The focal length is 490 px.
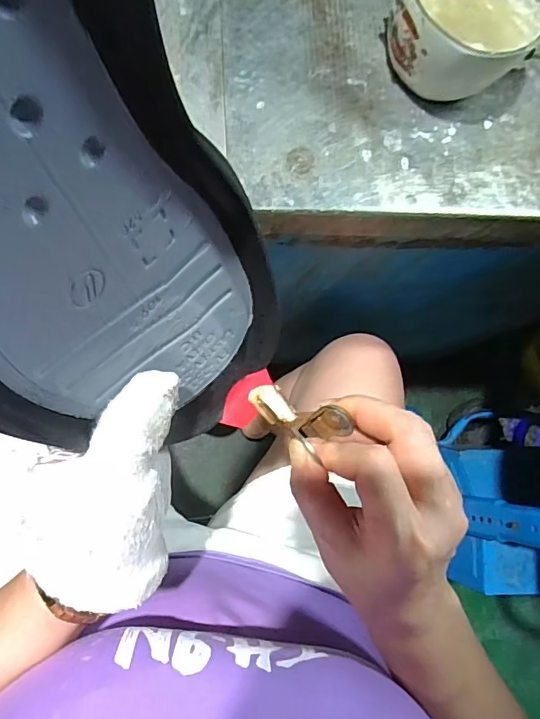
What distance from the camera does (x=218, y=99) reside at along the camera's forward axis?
1.267 feet

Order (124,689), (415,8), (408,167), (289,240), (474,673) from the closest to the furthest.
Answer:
1. (124,689)
2. (474,673)
3. (415,8)
4. (408,167)
5. (289,240)

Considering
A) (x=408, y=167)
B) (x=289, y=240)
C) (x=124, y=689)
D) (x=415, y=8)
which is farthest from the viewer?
(x=289, y=240)

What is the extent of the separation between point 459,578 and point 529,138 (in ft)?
2.228

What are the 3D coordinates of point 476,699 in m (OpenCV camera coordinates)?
(0.113, 0.188, 0.255)

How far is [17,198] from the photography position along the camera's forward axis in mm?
122

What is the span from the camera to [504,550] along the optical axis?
2.632 ft

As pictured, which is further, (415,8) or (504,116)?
(504,116)

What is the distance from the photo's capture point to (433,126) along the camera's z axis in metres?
0.416

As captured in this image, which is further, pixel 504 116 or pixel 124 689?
pixel 504 116

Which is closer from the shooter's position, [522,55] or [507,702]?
[507,702]

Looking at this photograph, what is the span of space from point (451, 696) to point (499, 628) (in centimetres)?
93.5

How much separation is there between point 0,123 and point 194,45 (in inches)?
13.17

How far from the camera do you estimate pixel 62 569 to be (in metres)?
0.204

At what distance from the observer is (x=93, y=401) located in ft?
0.630

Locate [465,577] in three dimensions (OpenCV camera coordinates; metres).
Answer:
(0.326, 0.372, 0.808)

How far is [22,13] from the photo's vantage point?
10.3 cm

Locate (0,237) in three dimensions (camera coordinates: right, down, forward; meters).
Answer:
(-0.068, -0.029, 0.123)

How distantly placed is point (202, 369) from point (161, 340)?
0.120 feet

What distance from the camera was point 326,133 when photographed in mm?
397

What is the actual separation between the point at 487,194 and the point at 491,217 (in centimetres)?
1.8

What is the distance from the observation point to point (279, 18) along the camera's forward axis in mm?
412

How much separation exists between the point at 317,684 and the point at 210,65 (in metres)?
0.415
